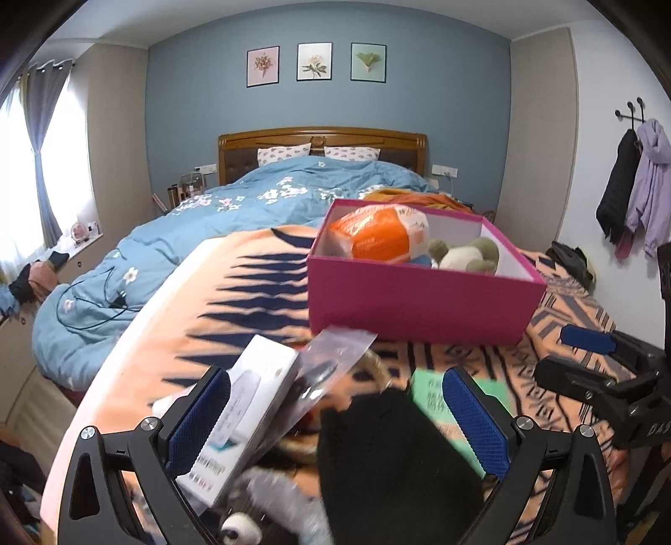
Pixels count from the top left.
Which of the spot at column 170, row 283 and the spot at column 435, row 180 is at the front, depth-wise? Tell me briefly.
That's the spot at column 170, row 283.
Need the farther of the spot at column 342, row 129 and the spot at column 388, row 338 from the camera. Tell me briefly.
The spot at column 342, row 129.
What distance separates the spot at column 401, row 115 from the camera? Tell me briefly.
Estimated at 1.74 metres.
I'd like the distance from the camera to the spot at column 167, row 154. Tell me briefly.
1.90 metres or so.
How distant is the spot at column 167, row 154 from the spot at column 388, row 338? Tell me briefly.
Approximately 2.80 metres.
